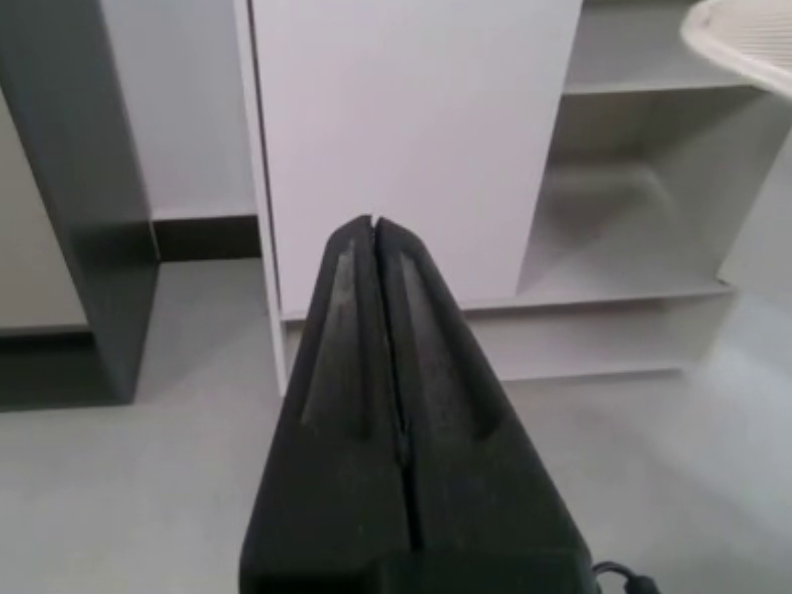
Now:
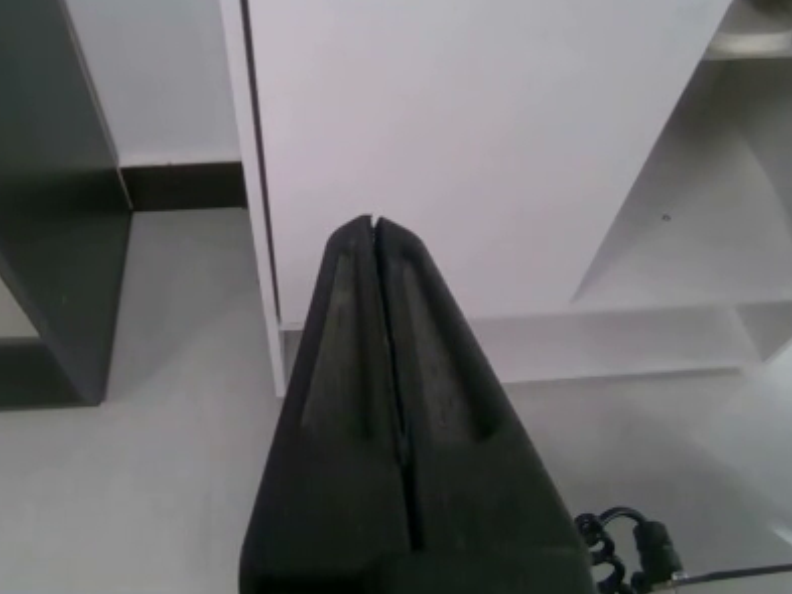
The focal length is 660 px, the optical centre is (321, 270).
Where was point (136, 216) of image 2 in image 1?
[162, 266]
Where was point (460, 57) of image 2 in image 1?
[399, 76]
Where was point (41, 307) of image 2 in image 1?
[91, 298]
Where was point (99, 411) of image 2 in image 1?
[130, 412]
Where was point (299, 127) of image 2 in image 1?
[291, 131]
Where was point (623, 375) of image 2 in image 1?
[579, 378]
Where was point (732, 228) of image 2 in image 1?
[649, 242]
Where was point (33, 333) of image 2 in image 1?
[82, 322]
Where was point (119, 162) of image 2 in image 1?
[152, 215]
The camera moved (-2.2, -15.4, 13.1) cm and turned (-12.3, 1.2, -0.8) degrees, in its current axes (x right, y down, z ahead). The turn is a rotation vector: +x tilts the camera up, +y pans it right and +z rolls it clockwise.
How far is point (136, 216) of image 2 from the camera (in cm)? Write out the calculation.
Same point in image 1: (162, 266)
Lens distortion: small
With the camera's turn undone = (162, 266) rotated by (12.3, -1.2, 0.8) degrees = (144, 119)
Parallax in y = 119 - 216 = -97 px
Pixels from centre = 119 - 270 = -151 px
Depth = (focal length * move down - pixels from centre * move ahead) / parallax = (660 * (-15.4) - (-151) * 13.1) / (-97) = (-10164 - (-1978.1)) / (-97) = -8185.9 / (-97) = 84.4 cm
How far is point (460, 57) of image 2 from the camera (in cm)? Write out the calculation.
Same point in image 1: (399, 76)
Lens distortion: small
With the camera's turn undone = (399, 76) rotated by (12.3, -1.2, 0.8) degrees = (396, -89)
Parallax in y = -89 - 57 = -146 px
Pixels from centre = -89 - 270 = -359 px
Depth = (focal length * move down - pixels from centre * move ahead) / parallax = (660 * (-15.4) - (-359) * 13.1) / (-146) = (-10164 - (-4702.9)) / (-146) = -5461.1 / (-146) = 37.4 cm
